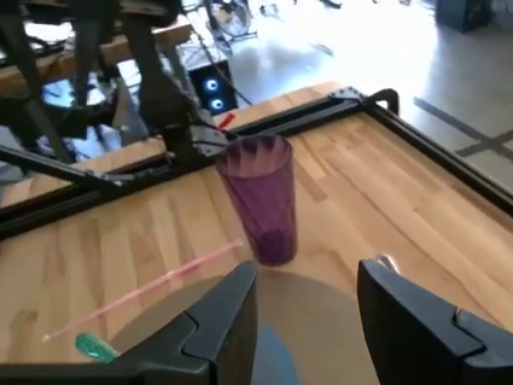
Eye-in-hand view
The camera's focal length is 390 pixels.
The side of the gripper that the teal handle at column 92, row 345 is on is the left.
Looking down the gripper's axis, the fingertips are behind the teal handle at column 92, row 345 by 20.1 cm.
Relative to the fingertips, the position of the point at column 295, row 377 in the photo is lower.
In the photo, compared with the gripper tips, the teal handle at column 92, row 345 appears lower.
